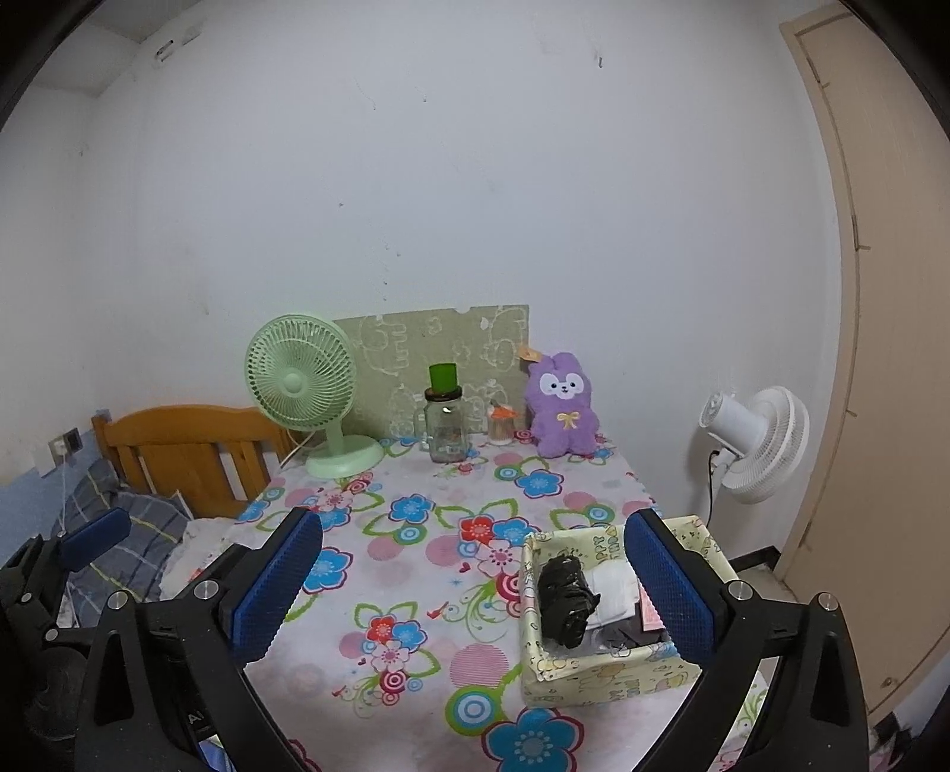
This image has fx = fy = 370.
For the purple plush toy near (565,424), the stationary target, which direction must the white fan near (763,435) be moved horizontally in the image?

left

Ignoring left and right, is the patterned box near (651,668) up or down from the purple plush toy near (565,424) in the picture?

down

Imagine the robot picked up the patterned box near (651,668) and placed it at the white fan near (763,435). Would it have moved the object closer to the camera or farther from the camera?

farther

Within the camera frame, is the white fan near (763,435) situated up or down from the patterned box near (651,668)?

up

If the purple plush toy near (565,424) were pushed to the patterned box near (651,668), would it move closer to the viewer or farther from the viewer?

closer

